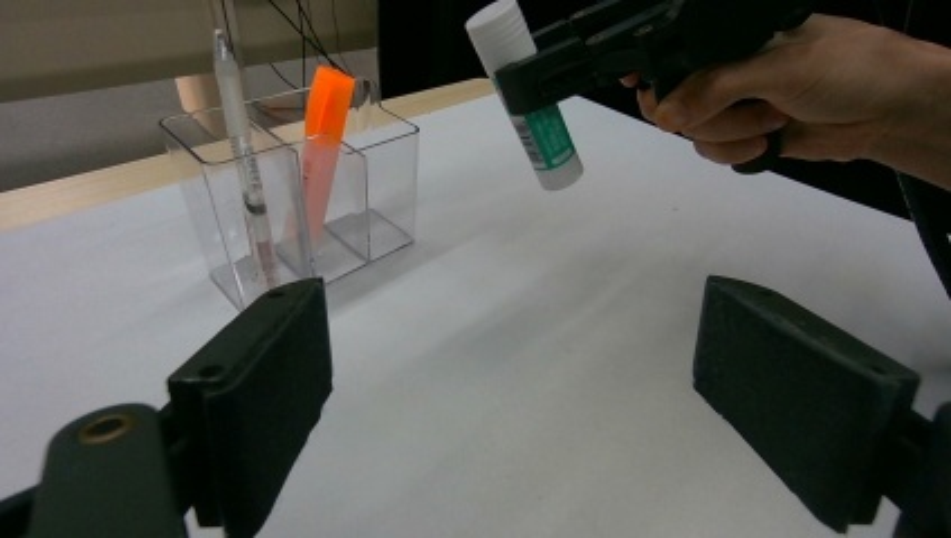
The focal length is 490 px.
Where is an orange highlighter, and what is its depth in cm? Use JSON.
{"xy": [330, 88], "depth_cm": 27.1}
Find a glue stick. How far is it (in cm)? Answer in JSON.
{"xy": [496, 28], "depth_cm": 21.4}
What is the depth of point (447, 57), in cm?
142.8
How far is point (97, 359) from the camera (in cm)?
25.0
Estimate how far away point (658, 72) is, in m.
0.200
